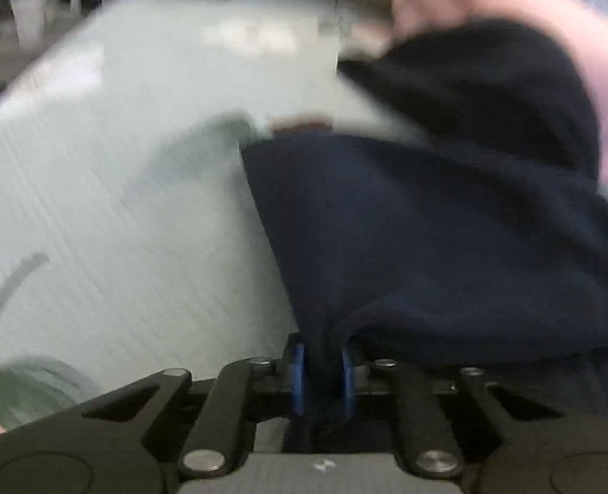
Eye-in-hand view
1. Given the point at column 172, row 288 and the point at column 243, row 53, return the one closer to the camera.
The point at column 172, row 288
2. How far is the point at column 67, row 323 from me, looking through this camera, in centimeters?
17.3 centimeters
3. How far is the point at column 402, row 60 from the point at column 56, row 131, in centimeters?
39.9 centimeters
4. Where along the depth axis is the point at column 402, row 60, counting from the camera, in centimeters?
44.6 centimeters
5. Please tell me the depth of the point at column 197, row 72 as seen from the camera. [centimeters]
38.9 centimeters
